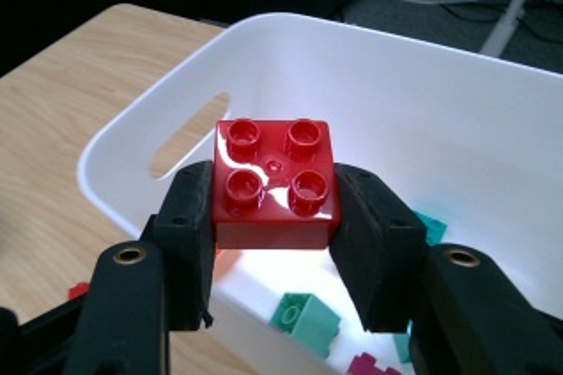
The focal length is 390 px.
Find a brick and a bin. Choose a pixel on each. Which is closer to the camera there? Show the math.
Brick: at (275, 183), depth ≈ 10.0 cm
Bin: at (133, 147), depth ≈ 22.2 cm
Depths: 10.0 < 22.2
Answer: brick
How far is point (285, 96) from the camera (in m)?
0.299
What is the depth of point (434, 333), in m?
0.067
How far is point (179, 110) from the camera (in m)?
0.244
